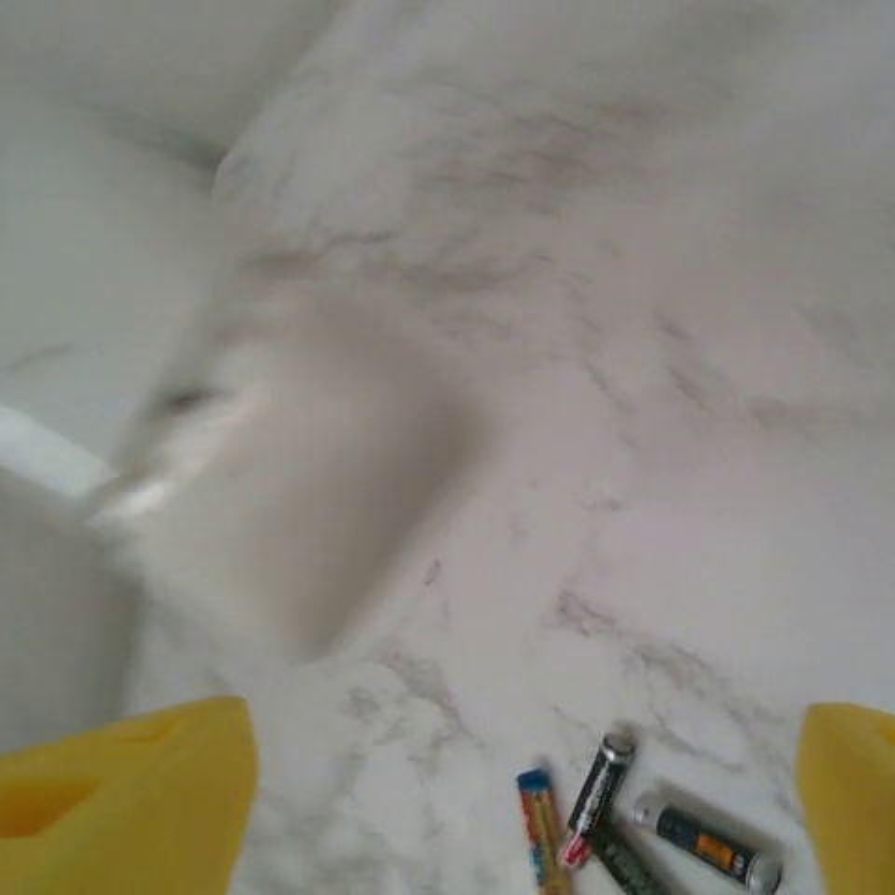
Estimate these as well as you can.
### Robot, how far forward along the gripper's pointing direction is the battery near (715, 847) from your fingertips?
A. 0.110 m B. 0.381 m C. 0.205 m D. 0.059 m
D.

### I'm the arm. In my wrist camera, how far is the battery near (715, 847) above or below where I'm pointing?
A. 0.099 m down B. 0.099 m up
A.

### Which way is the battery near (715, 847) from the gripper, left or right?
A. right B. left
A.

